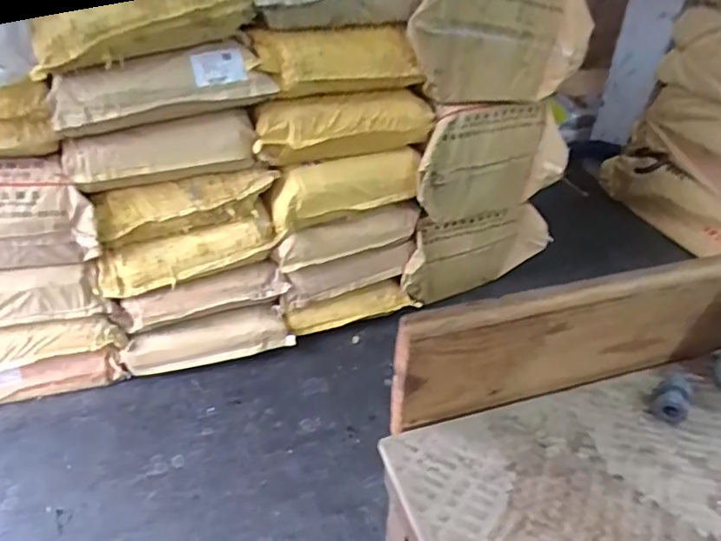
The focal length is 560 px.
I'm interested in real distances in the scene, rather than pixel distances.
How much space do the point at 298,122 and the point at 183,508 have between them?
85.2 cm

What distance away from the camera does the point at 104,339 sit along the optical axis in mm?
1291

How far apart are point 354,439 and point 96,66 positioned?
94.9 cm

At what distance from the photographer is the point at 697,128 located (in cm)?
186.4

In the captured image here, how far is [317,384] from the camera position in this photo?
143.8cm

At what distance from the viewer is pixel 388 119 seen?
1.30 m

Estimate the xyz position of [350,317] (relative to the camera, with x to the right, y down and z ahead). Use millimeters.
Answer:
(-29, 130, 1550)

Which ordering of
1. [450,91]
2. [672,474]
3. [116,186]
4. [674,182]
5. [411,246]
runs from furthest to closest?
[674,182] > [411,246] > [450,91] > [116,186] > [672,474]

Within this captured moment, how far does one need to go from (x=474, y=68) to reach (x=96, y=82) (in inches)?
31.53

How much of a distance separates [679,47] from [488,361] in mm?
1917

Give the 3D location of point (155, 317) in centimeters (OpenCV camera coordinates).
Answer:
(-48.7, 11.3, 131.8)

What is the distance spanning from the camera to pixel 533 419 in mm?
417

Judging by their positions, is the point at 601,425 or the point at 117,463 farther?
the point at 117,463

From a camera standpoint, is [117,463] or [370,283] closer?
[117,463]

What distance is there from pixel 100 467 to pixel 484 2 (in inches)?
52.19

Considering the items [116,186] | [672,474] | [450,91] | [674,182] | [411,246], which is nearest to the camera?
[672,474]

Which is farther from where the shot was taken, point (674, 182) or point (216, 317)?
point (674, 182)

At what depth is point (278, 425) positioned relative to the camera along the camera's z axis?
4.265 feet

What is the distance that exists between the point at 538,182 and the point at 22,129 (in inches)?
47.46

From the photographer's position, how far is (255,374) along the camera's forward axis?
1.42 meters

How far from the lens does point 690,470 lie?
15.25 inches

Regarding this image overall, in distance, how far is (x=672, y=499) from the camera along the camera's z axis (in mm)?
367

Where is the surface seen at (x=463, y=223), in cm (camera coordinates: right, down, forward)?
(28.3, -13.1, 153.2)
